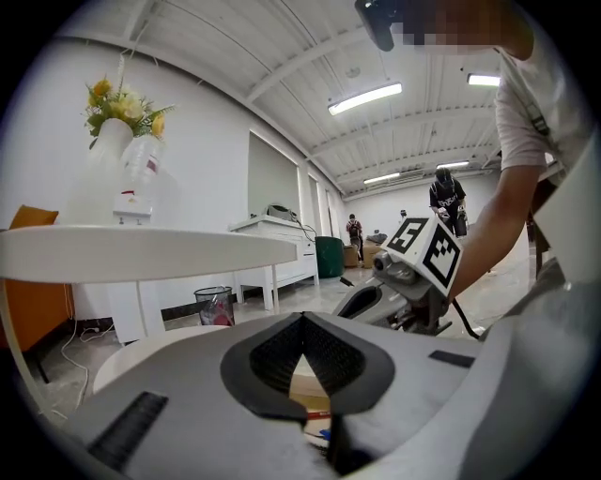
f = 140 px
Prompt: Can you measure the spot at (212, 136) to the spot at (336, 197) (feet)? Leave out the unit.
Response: 14.2

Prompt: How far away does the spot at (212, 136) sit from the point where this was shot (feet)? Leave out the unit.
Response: 4.3

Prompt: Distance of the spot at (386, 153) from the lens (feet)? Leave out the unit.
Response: 10.6

